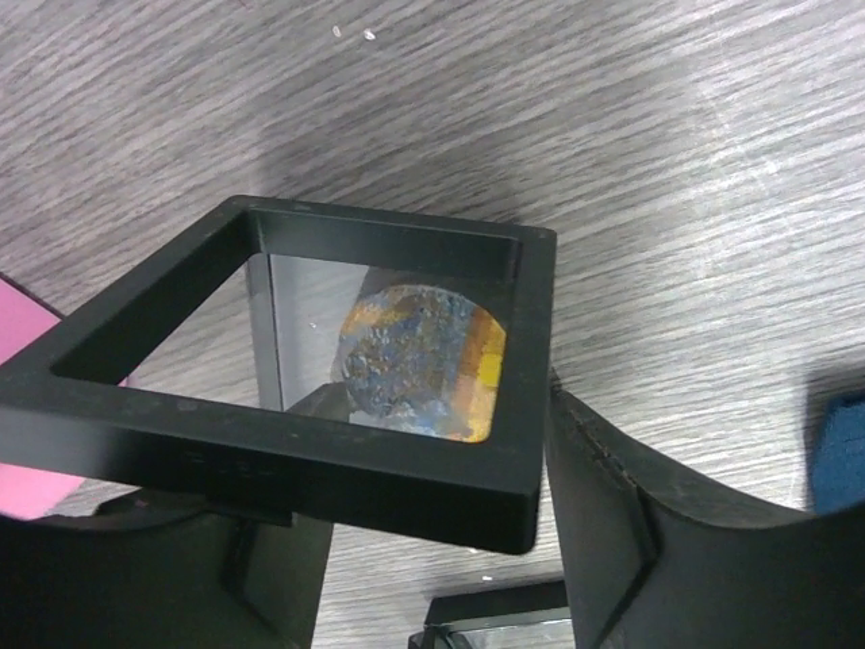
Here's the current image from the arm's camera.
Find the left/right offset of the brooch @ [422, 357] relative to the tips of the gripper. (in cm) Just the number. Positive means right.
-0.3

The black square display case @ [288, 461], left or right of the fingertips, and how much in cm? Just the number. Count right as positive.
-1.7

